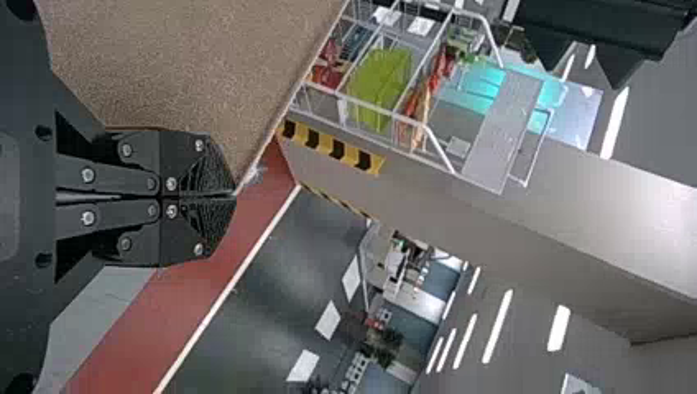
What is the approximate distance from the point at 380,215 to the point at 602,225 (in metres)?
1.42

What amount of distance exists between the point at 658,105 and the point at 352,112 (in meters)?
3.81

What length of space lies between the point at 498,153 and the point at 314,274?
365.2cm

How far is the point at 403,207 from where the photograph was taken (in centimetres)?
244.4

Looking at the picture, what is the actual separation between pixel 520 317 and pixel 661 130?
2.95 m

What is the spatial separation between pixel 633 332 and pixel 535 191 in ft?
3.88

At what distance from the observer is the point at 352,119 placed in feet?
5.78

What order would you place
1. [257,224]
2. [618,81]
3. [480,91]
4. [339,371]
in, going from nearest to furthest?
1. [618,81]
2. [480,91]
3. [257,224]
4. [339,371]

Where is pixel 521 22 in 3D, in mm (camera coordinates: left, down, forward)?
(-887, -917, 1869)

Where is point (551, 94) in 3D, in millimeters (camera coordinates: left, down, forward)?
(-1379, -707, 2473)

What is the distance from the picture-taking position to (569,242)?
6.163 feet

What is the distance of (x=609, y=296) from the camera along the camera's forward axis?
2.06 m

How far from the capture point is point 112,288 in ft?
5.68

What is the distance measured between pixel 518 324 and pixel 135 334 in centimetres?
475.5

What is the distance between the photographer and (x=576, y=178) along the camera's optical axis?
206.3 cm

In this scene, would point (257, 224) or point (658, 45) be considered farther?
point (257, 224)

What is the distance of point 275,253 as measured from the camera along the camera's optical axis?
11.067 feet

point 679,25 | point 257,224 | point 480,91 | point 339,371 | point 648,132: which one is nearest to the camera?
point 679,25

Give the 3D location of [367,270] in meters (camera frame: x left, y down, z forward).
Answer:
(-0.298, 1.649, 7.887)

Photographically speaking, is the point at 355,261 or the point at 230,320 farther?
the point at 355,261

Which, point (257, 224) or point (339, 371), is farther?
point (339, 371)

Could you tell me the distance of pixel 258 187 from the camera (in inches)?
102.51

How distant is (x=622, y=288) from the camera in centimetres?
192.7
